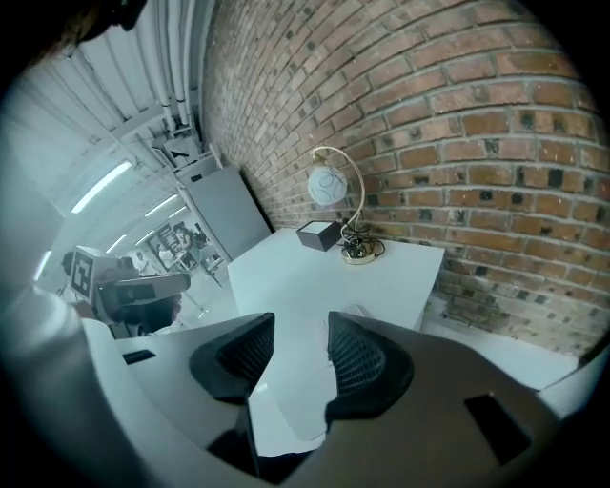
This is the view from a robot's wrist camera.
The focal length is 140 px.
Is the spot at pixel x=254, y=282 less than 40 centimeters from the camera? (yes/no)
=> No.
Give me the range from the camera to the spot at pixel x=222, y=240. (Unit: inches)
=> Roughly 48.8 inches.
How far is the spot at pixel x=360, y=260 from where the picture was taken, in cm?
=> Roughly 47.6 centimeters.
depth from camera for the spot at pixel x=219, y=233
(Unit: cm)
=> Roughly 121.7 centimeters.
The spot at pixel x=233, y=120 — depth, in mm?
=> Roughly 866 millimeters.
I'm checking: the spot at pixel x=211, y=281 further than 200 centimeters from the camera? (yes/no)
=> Yes.
